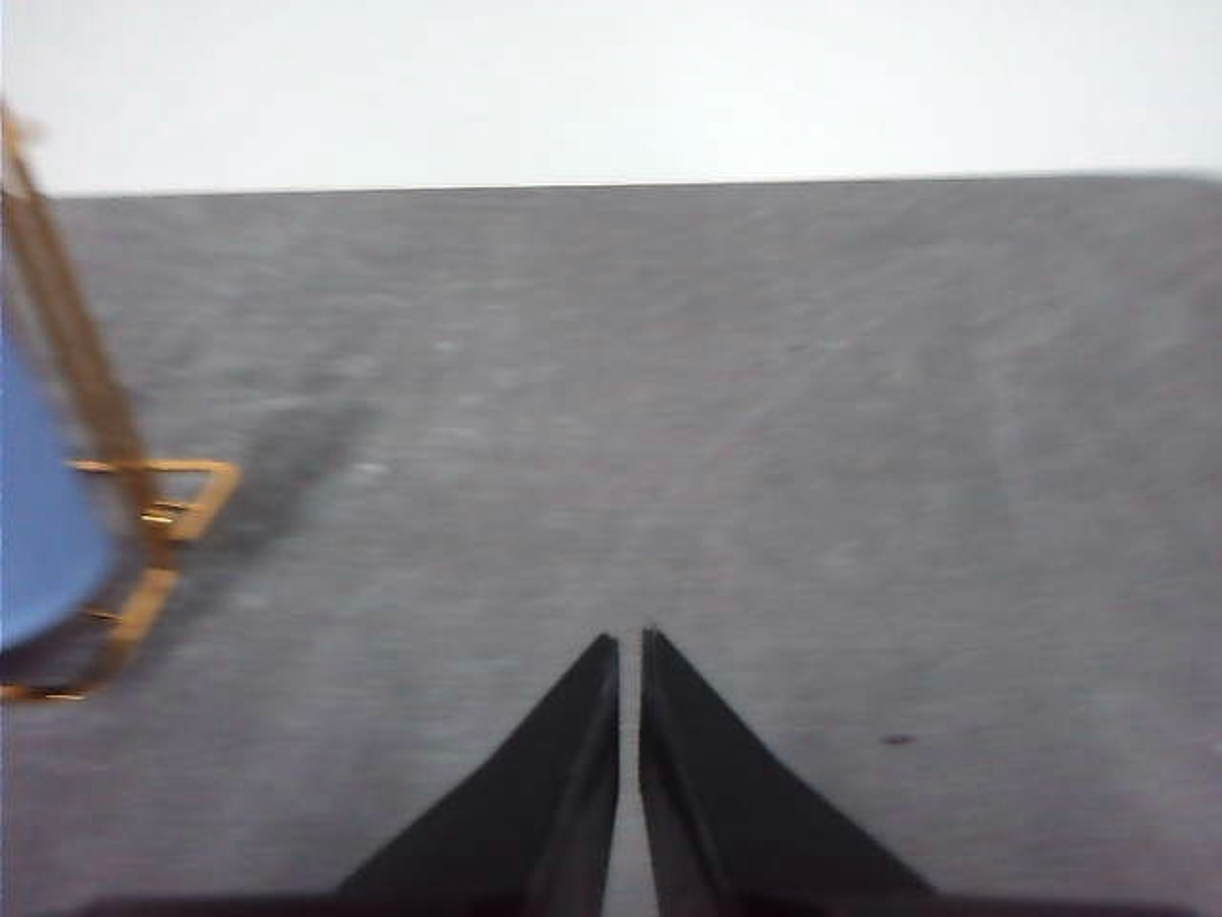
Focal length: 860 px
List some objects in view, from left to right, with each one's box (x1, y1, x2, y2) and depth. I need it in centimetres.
- golden metal stand: [0, 109, 241, 701]; 27.1 cm
- blue object: [0, 329, 116, 650]; 24.7 cm

